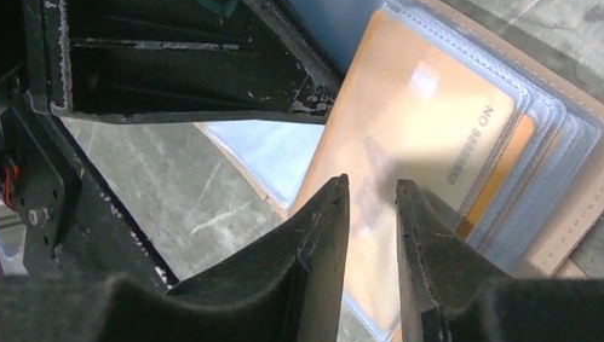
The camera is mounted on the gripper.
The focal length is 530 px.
In this picture, how far from the camera is the orange-gold card at (426, 121)? I need it in centimetres. No need to be exact.
Answer:
about 14cm
Calculate the distance from the orange-gold card at (426, 121) to the point at (425, 154). I need it in centimetres. No need to be exact.
Answer:
about 1cm
quick q: the point at (173, 94) farther from cam than the point at (449, 244)?
Answer:
yes
Let me know the depth of the point at (194, 87). I need it in centimetres. No need to be exact.
Answer:
about 16cm
Checking: how far is the point at (438, 9) from my camera right now? I need it in centimetres. No need to be exact.
Answer:
about 15cm
What's the distance from my viewpoint to the point at (147, 112)? I need it in centimetres. No need to be exact.
Answer:
about 16cm
Depth comparison between the point at (425, 154) and the point at (469, 276): which is farther?
Answer:
the point at (425, 154)
